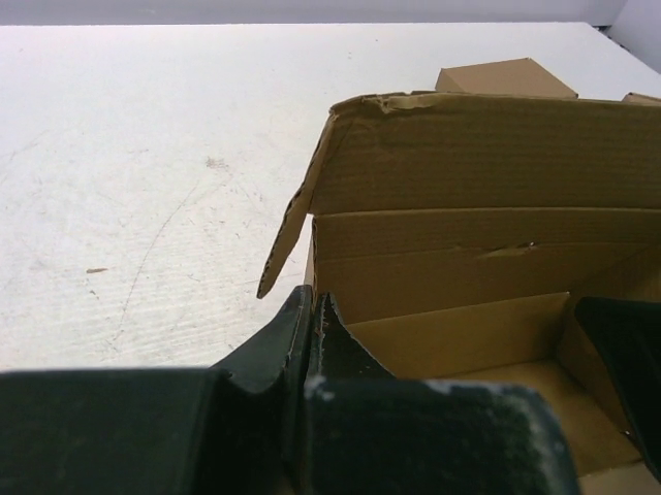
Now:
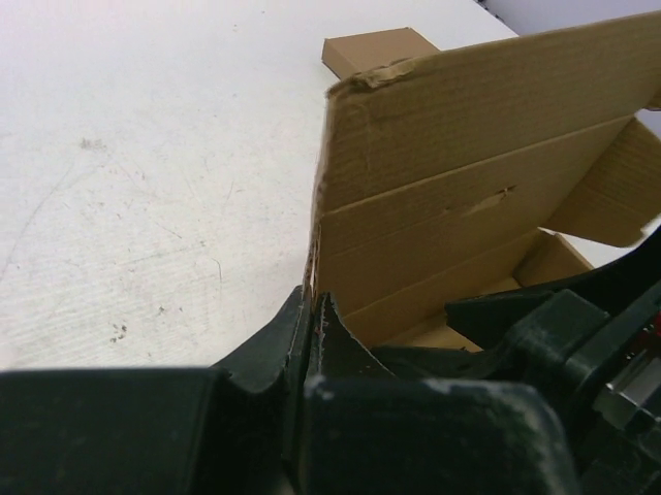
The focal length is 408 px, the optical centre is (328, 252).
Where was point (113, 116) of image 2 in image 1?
[235, 137]
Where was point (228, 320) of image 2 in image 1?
hidden
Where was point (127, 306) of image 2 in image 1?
[242, 327]
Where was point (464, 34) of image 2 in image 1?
[586, 65]
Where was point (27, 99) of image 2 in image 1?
[163, 118]
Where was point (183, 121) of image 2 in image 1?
[299, 145]
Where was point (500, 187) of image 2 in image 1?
moved
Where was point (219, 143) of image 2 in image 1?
hidden
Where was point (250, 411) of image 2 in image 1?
on the gripper
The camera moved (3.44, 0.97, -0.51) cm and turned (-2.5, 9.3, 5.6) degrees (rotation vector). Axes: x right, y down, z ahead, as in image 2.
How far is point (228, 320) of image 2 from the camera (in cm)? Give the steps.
Match in image 1: hidden, so can't triangulate
Depth by eye ~ 25.8 cm
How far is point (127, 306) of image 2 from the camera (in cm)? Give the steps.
Match in image 1: (242, 327)
Lens distortion: small
Corrected for the turn = (242, 327) rotated by (2.5, -9.3, -5.6) degrees = (178, 323)
Disparity in x = 178 - 127 = 51 px
Pixels from centre = 178 - 328 = -150 px
Depth = (focal length * move right - pixels from centre * move ahead) / disparity = (408 * 3.44 - (-150) * (-0.51)) / 51 = (1403.52 - 76.5) / 51 = 1327.02 / 51 = 26.0 cm
